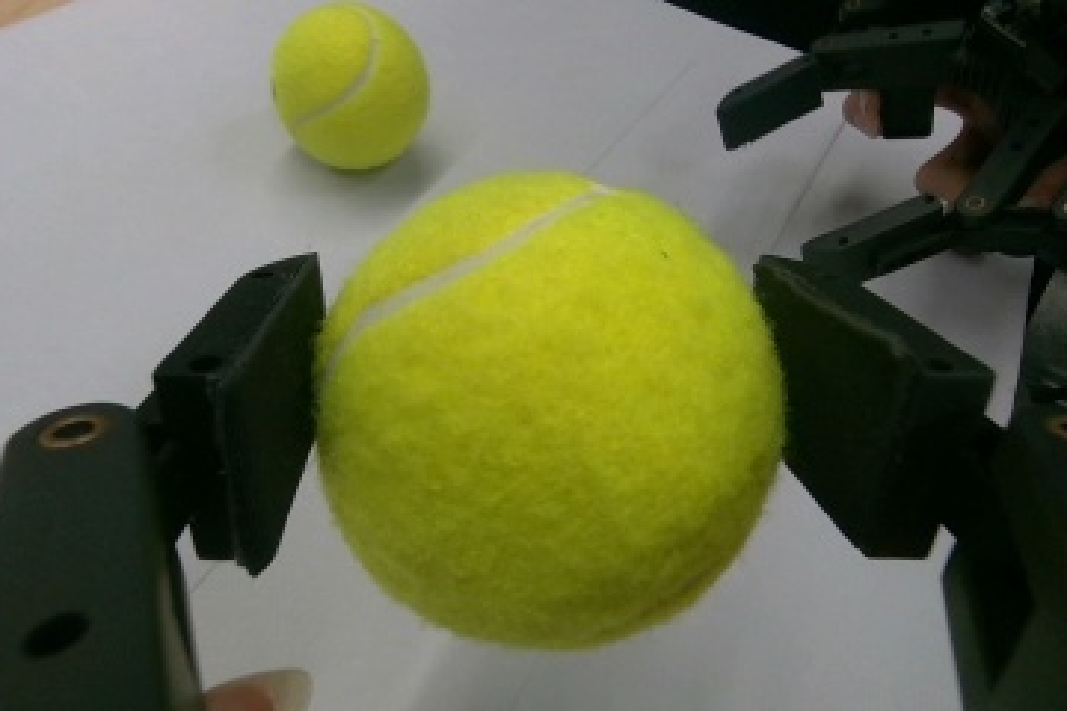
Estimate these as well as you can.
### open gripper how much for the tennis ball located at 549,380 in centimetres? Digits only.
6.3

